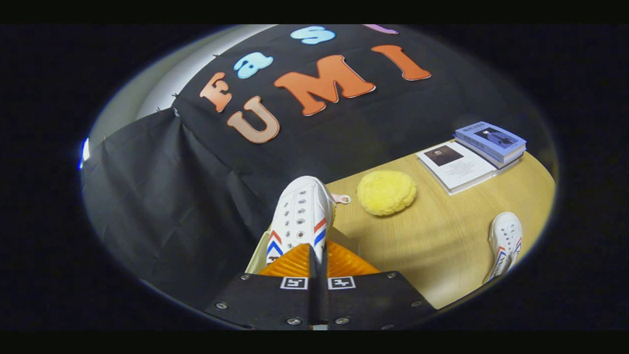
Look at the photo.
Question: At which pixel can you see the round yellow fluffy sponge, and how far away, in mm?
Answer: [386, 192], 278 millimeters

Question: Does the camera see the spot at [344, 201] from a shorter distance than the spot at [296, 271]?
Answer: No

